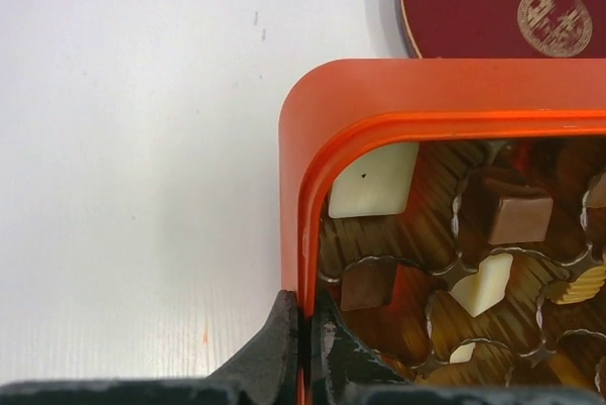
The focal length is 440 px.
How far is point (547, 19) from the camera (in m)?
0.384
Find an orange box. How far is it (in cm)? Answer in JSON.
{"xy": [364, 105], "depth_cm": 10.3}
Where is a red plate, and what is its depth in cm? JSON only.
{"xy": [456, 27], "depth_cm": 37.2}
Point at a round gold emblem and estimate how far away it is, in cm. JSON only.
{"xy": [554, 20], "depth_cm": 38.5}
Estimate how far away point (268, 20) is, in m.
0.358
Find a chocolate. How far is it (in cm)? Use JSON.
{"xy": [506, 206], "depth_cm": 13.7}
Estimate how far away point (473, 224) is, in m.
0.148
